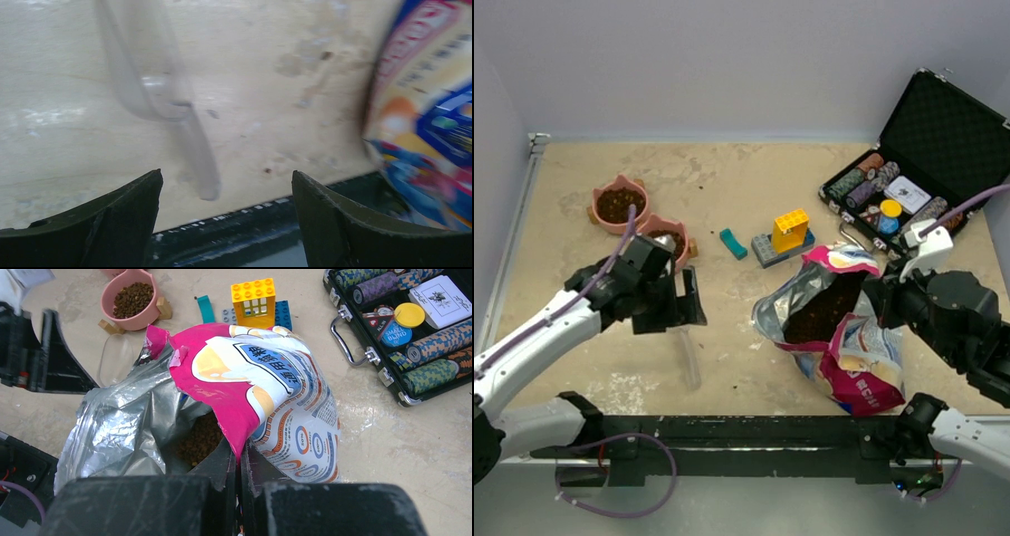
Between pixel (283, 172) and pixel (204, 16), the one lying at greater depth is pixel (283, 172).
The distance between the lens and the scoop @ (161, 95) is 8.3 in.
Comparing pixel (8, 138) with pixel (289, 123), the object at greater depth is pixel (289, 123).
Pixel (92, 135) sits 8.0 in from the camera.
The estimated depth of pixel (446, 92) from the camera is 8.1 in.
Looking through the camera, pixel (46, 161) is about 7.8 in away.
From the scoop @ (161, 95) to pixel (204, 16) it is 3.0 in.
